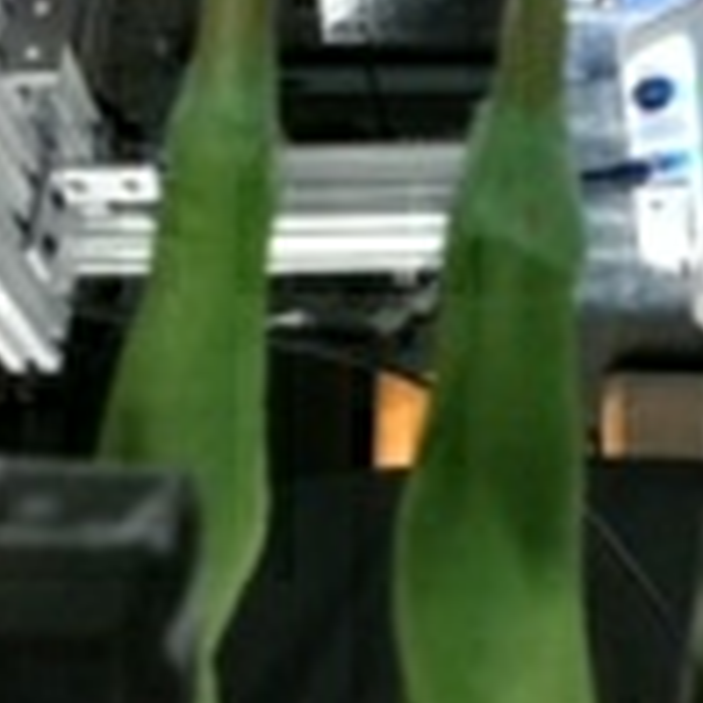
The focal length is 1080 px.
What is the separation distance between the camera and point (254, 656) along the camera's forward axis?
1.073 m

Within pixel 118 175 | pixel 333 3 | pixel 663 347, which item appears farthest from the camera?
pixel 663 347

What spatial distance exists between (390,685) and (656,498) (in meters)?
0.328

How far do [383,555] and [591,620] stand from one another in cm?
21.9

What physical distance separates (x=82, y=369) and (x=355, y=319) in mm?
942

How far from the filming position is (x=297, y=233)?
0.603 meters

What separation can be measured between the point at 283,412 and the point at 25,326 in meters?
1.802

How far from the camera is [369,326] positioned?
2078mm

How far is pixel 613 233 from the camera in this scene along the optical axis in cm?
54.6

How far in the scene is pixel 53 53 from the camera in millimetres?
480

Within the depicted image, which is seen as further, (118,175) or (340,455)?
(340,455)

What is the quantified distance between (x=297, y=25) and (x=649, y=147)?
1112mm

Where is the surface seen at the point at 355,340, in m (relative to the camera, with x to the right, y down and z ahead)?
(0.007, -0.021, 2.116)

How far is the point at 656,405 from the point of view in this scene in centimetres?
222.2

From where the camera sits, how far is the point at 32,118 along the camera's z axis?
0.513 m

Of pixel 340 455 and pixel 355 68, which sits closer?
pixel 355 68

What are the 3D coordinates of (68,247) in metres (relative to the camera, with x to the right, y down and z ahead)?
(-0.136, -0.049, 0.539)

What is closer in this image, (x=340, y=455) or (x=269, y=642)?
(x=269, y=642)

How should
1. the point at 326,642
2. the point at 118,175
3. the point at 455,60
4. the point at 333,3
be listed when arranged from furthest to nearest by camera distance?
1. the point at 455,60
2. the point at 326,642
3. the point at 118,175
4. the point at 333,3

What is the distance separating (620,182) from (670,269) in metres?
0.132

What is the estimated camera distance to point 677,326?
2.130m

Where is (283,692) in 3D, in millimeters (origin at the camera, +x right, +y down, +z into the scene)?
(-67, 335, 1057)

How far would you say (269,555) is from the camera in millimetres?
1114
